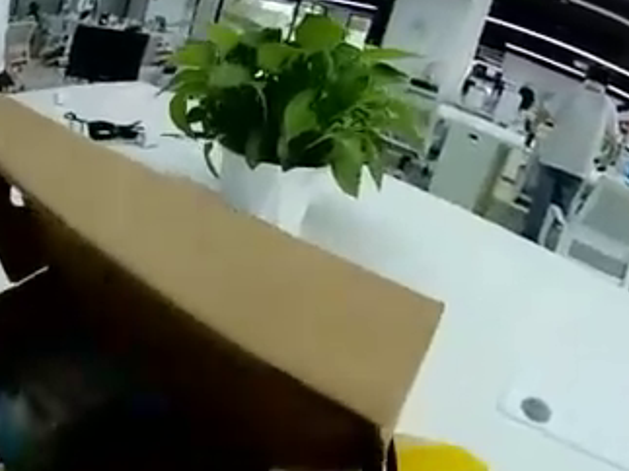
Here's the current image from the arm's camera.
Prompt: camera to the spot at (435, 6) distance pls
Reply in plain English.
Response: The range from the camera to the spot at (435, 6) is 449.3 cm.

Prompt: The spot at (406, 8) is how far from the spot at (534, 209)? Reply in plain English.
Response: Taking depth into account, the spot at (534, 209) and the spot at (406, 8) are 363.5 cm apart.

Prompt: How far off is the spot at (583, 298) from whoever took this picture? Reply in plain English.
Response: The spot at (583, 298) sits 68.2 cm from the camera.

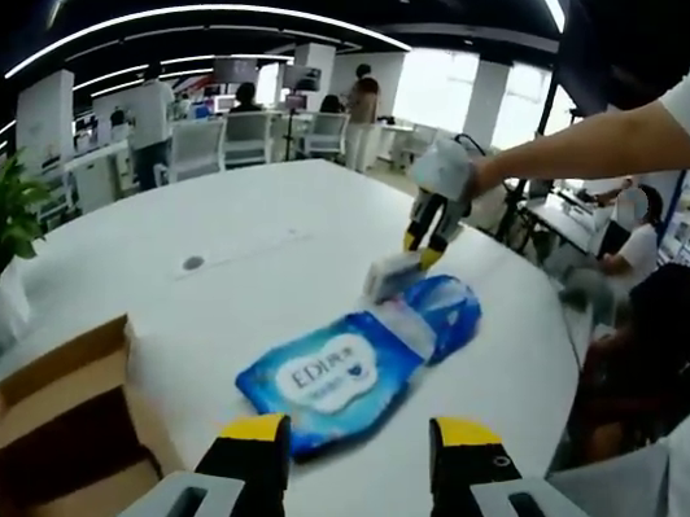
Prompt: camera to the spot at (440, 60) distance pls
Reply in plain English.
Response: The range from the camera to the spot at (440, 60) is 407.8 cm.

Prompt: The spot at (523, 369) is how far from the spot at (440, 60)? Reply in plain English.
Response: Taking depth into account, the spot at (440, 60) and the spot at (523, 369) are 576.4 cm apart.

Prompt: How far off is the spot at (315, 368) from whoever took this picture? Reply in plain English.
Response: The spot at (315, 368) sits 26.1 cm from the camera.

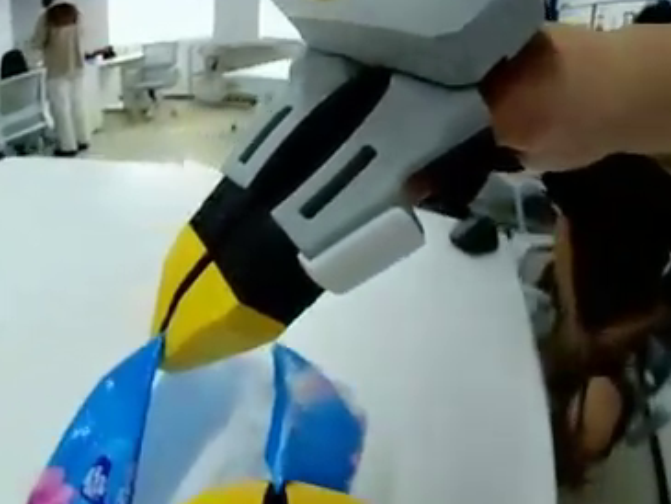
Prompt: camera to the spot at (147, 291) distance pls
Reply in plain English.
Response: The range from the camera to the spot at (147, 291) is 38.5 cm.

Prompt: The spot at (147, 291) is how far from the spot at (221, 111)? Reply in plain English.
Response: Taking depth into account, the spot at (221, 111) and the spot at (147, 291) are 422.8 cm apart.

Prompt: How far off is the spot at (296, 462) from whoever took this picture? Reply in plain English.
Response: The spot at (296, 462) sits 10.9 cm from the camera.

